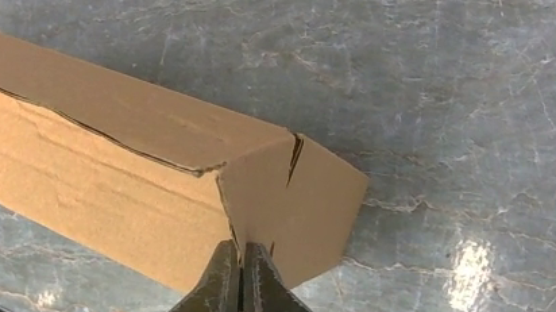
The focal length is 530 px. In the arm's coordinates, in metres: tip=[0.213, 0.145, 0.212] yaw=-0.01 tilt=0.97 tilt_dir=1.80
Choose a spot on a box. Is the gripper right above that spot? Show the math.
Box: at (142, 172)
Going straight down, the gripper lands at: (306, 240)
Offset right in the picture ≈ -0.033 m
Offset up in the picture ≈ 0.025 m
Picture right, in the arm's axes = (cos(yaw), sin(yaw)) = (cos(-0.01), sin(-0.01)) = (1.000, -0.010)
Picture up, in the arm's axes = (-sin(yaw), cos(yaw)) = (0.010, 1.000)
Move = offset right * picture right + offset up * picture up = -0.033 * (1.000, -0.010) + 0.025 * (0.010, 1.000) = (-0.033, 0.025) m
Goal = tip + move = (0.213, 0.145) + (-0.033, 0.025) = (0.180, 0.170) m
Distance to move = sqrt((-0.033)^2 + 0.025^2) = 0.041 m
Lined up (within 0.02 m)? 0.041 >= 0.02, so no
